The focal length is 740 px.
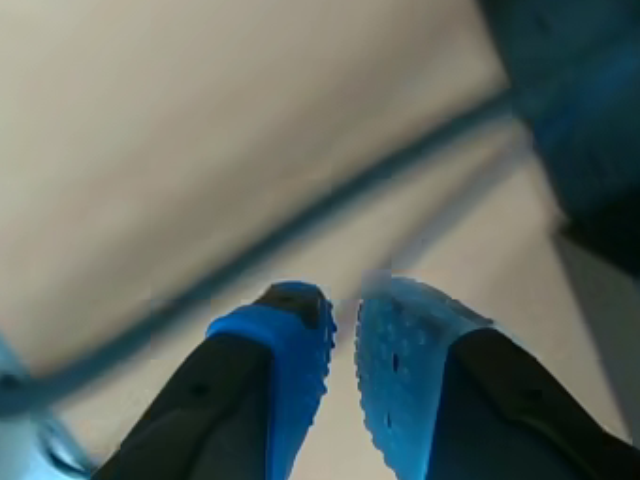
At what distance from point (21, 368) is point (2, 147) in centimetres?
9.7

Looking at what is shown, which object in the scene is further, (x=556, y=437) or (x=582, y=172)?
(x=582, y=172)

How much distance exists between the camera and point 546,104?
0.320 m

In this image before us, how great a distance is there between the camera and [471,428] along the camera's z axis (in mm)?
93

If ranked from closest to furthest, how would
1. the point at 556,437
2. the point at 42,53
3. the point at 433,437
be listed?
the point at 556,437
the point at 433,437
the point at 42,53

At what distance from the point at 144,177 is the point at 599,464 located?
10.06 inches

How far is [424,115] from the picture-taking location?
0.317 metres

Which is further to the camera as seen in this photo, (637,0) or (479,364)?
(637,0)

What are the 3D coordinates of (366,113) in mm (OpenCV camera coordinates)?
(19, -52, 313)

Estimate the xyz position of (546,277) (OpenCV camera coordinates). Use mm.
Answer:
(104, 18, 347)

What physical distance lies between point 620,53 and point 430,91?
80 millimetres

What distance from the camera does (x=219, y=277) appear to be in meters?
0.320

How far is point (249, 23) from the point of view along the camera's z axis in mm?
297

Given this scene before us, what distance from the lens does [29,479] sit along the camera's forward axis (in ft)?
3.457

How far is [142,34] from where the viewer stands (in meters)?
0.292

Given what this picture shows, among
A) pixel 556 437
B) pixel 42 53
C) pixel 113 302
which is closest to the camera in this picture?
pixel 556 437

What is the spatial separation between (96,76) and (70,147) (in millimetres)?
31

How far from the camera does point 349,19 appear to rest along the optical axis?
303 millimetres

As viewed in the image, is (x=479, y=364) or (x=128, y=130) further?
(x=128, y=130)

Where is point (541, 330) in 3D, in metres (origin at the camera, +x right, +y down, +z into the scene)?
(0.104, 0.043, 0.353)

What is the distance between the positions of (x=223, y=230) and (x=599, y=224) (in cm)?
16.3

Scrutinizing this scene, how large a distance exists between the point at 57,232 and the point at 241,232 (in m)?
0.077

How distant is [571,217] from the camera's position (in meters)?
0.338
